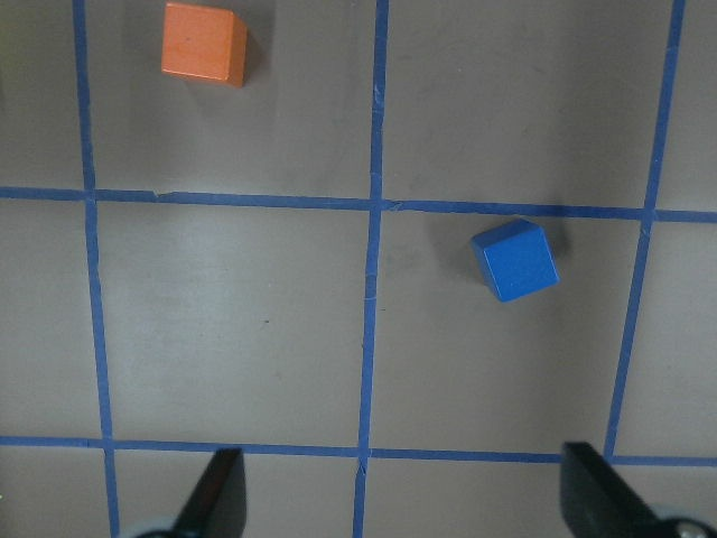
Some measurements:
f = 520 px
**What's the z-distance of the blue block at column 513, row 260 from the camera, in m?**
0.409 metres

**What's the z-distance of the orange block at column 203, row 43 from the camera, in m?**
0.375 metres

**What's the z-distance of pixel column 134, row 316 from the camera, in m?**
0.471 metres

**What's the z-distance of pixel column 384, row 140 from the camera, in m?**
0.437 metres

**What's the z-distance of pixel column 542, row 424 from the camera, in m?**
0.495 metres

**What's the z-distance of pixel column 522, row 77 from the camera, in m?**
0.426 metres

